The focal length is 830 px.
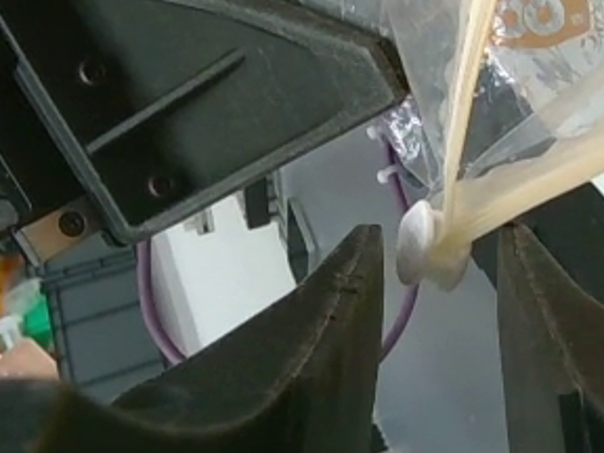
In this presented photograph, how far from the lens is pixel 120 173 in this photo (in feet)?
0.610

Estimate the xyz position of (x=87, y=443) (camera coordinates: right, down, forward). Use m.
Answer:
(-0.009, 0.009, 0.040)

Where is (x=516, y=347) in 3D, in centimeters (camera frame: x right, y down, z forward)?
(2.8, 1.6, 10.7)

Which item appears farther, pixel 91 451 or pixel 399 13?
pixel 399 13

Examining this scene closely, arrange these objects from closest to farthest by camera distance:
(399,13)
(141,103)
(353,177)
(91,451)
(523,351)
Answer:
(91,451) → (523,351) → (399,13) → (141,103) → (353,177)

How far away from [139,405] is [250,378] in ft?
0.042

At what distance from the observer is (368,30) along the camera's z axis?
144mm

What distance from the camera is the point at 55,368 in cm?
273.9

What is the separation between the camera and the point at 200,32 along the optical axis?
16.0cm

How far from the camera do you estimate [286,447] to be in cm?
6.4

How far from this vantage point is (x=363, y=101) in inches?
5.75

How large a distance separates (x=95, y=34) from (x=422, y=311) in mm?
414

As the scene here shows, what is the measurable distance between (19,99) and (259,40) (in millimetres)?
69

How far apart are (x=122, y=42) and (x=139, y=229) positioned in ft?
0.133

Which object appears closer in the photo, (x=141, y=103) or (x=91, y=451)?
(x=91, y=451)

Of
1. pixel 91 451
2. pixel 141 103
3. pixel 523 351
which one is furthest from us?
pixel 141 103

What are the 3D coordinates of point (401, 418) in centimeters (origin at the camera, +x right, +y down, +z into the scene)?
(8.4, 15.7, 69.4)

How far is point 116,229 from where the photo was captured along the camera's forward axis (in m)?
0.190

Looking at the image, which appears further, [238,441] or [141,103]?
[141,103]

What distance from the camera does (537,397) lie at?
8.2 cm

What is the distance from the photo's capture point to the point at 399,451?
735 millimetres

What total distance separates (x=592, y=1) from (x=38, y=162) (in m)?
0.180
